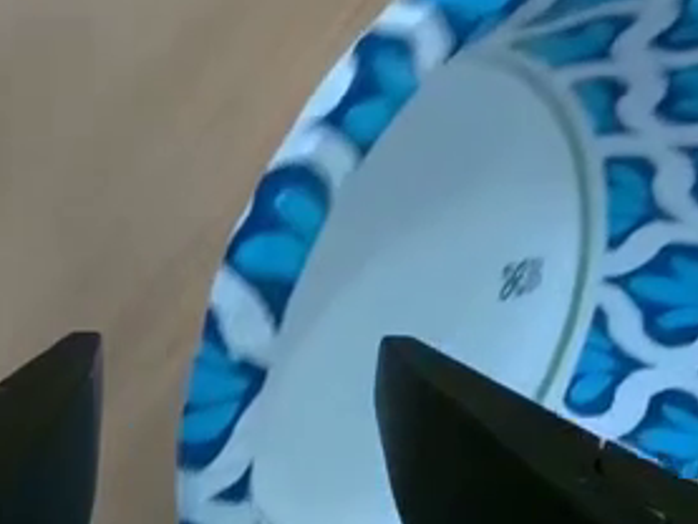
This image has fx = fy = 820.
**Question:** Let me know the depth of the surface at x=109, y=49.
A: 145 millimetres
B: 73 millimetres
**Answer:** A

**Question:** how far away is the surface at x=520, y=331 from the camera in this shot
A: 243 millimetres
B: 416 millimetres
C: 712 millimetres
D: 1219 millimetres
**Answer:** A

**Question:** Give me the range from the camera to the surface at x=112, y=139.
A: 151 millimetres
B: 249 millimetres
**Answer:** A

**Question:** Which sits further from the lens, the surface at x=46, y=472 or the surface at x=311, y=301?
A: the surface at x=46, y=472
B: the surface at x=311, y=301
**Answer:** B

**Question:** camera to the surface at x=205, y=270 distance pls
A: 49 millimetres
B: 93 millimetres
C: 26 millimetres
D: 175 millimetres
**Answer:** D

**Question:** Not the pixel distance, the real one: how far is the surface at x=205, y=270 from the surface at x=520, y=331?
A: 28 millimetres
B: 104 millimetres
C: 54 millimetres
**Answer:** B

